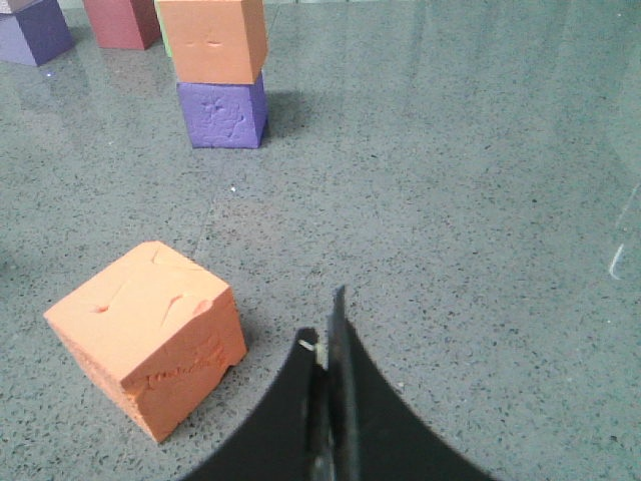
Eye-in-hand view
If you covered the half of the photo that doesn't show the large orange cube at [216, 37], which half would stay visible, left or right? left
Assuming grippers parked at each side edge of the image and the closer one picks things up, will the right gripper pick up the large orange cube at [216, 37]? no
